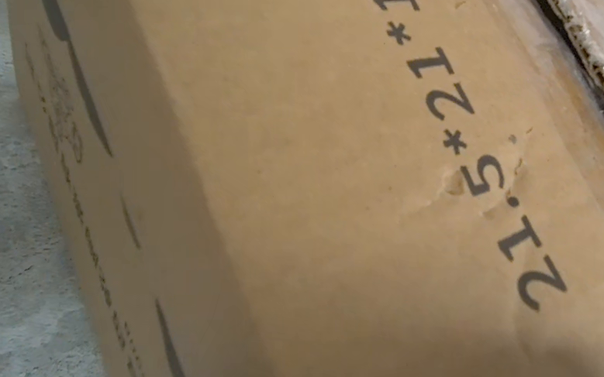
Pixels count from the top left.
<question>In this picture, how far from the camera is the point at (569, 213) in inches?</question>
<answer>4.0 inches</answer>
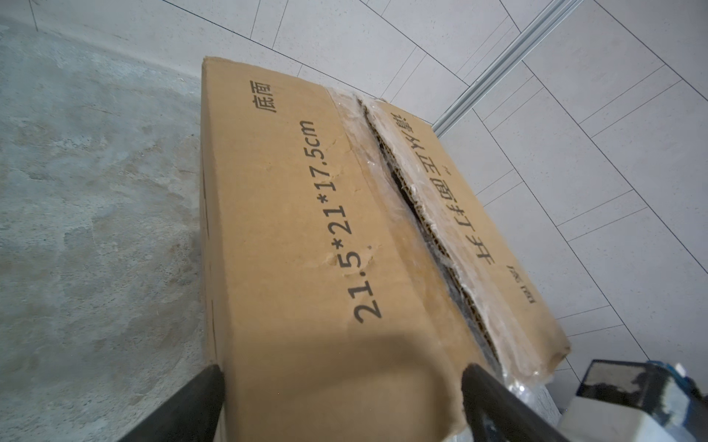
<question>In this picture, how far from the camera is the point at (454, 414) in inches?</question>
<answer>3.7 inches</answer>
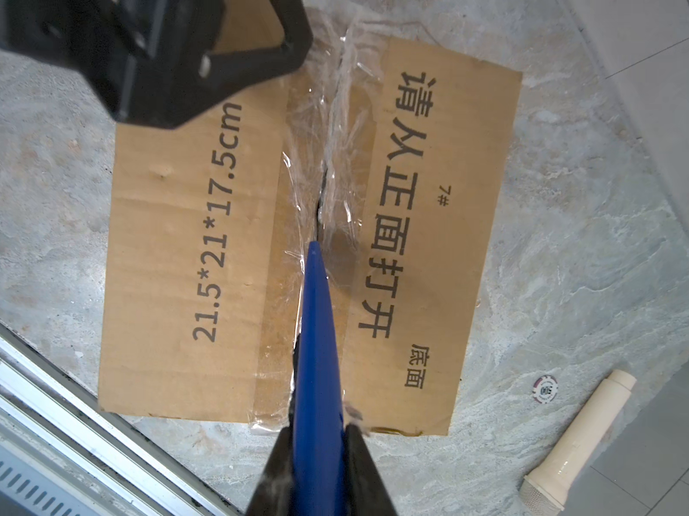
<question>In this picture, how far from the camera is the point at (591, 234) in inches?</question>
<answer>17.8 inches</answer>
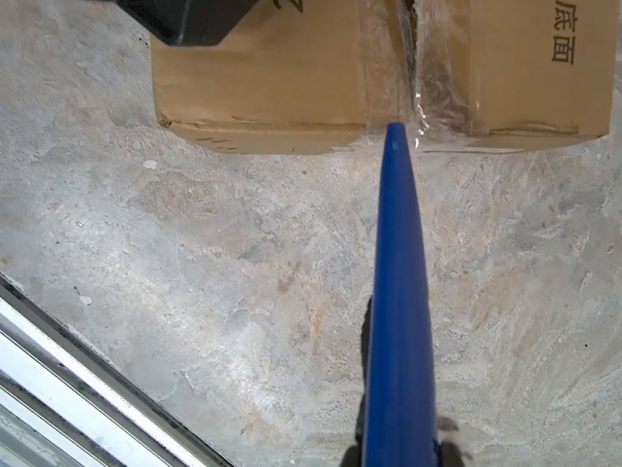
<question>In this picture, how far from the camera is the point at (272, 374) in inches?</question>
<answer>14.9 inches</answer>
